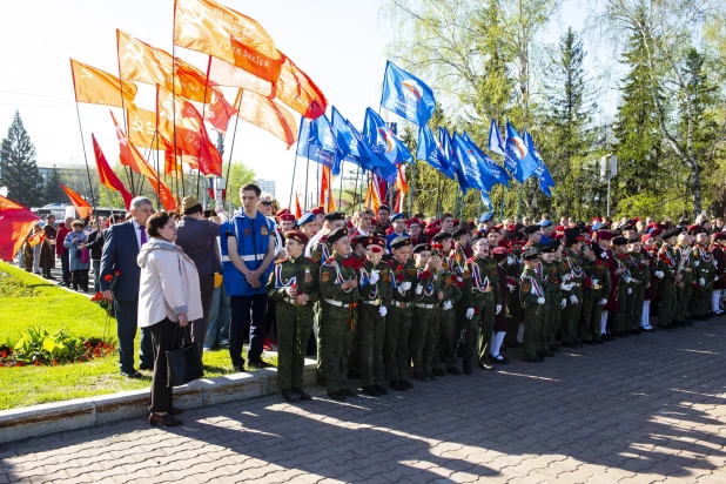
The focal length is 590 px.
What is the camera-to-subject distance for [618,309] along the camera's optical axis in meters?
10.8

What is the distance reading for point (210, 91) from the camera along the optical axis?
1145 centimetres

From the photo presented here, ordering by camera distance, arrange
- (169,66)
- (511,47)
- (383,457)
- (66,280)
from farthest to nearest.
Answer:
(511,47) > (66,280) > (169,66) > (383,457)

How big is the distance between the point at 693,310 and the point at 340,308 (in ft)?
32.4

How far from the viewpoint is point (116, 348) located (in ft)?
26.7

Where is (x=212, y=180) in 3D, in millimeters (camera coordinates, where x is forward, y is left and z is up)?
(19172, 4916, 2008)

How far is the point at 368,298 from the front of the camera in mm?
6773

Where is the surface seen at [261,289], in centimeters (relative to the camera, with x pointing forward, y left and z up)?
(707, 122, -57)

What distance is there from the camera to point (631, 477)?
15.2 feet

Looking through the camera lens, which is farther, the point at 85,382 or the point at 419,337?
the point at 419,337

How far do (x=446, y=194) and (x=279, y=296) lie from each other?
967 inches

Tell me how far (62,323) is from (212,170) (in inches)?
158

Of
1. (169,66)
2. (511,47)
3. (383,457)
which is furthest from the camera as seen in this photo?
(511,47)

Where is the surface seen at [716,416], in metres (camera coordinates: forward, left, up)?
(6.24, -3.74, -1.85)

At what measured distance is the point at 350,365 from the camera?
24.5ft

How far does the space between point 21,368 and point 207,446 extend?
11.1ft

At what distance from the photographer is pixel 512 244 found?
10.0 metres

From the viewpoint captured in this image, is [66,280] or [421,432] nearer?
[421,432]

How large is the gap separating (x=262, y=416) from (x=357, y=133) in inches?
341

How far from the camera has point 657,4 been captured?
25.2m

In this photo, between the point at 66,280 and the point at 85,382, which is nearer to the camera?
the point at 85,382

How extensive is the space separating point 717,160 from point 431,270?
27613 mm

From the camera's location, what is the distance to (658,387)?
7.38 m
